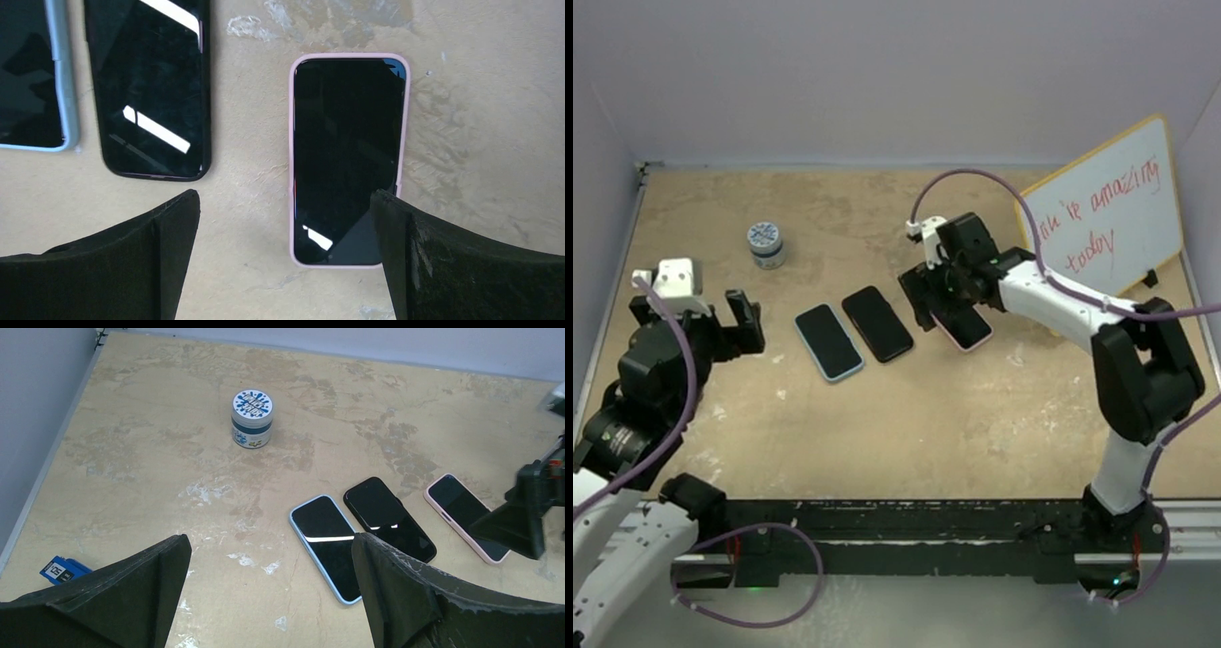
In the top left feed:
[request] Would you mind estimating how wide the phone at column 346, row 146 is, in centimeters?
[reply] ~7.5 cm.
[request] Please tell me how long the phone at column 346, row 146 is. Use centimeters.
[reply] ~14.9 cm.
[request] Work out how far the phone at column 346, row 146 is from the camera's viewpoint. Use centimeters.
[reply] ~19.0 cm.
